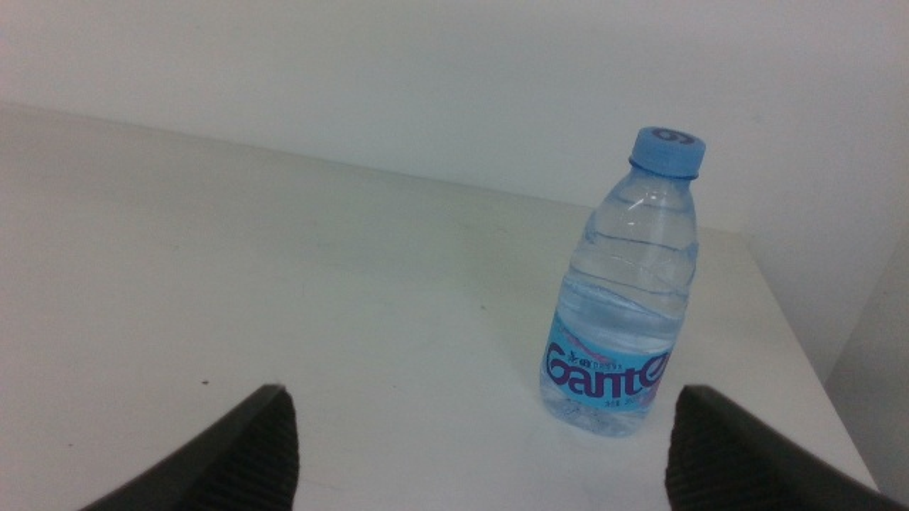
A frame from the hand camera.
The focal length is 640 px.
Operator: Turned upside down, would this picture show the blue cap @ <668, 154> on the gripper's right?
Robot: no
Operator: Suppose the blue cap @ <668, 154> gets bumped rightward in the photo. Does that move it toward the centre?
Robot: no
